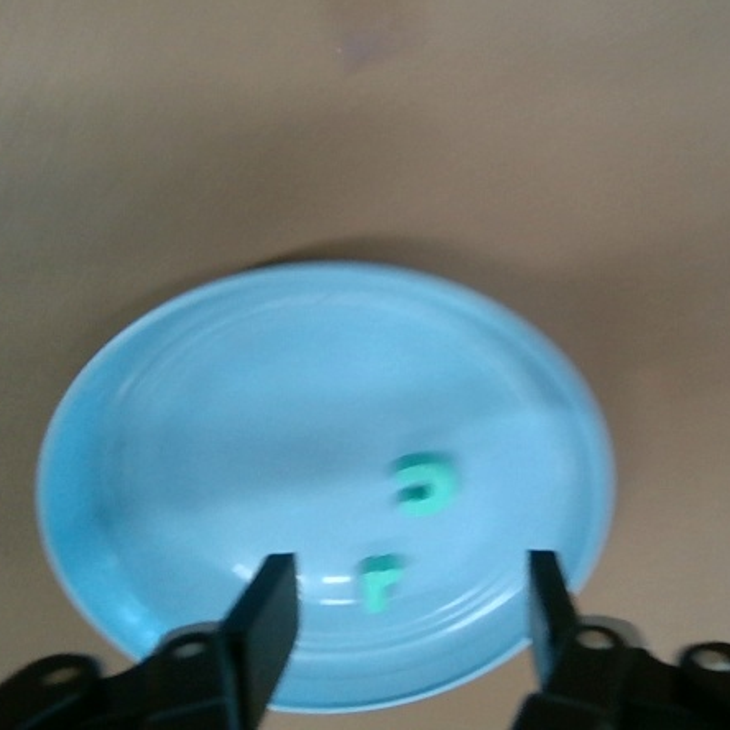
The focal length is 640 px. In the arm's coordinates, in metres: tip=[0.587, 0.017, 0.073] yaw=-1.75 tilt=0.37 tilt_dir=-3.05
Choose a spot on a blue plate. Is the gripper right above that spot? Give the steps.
Blue plate: pixel (362, 418)
Going straight down, the gripper lands at: (403, 422)
Offset right in the image ≈ -0.015 m
Offset up in the image ≈ 0.002 m
Image right, in the arm's axes = (cos(yaw), sin(yaw)) = (cos(-1.75), sin(-1.75)) = (-0.178, -0.984)
Image up, in the arm's axes = (-sin(yaw), cos(yaw)) = (0.984, -0.178)
Move = offset right × image right + offset up × image up = -0.015 × (-0.178, -0.984) + 0.002 × (0.984, -0.178) = (0.005, 0.014) m
Target = tip + move = (0.587, 0.017) + (0.005, 0.014) = (0.592, 0.031) m
Length of the move = √(0.005² + 0.014²) = 0.015 m
Lined up (within 0.02 m)? 0.015 < 0.02, so yes
